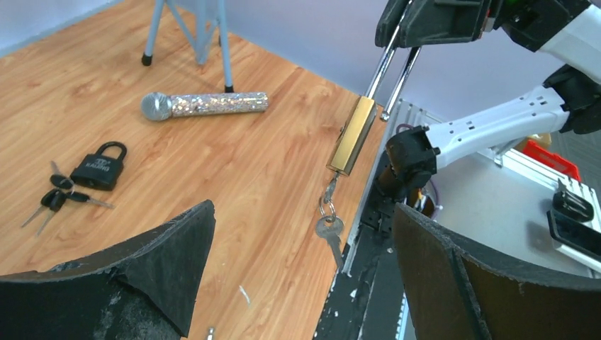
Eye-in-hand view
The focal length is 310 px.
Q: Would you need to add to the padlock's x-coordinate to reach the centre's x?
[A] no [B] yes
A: [B] yes
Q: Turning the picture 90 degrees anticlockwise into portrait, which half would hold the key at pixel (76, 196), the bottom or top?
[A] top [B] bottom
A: [B] bottom
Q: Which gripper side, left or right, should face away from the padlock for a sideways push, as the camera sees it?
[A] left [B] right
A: [B] right
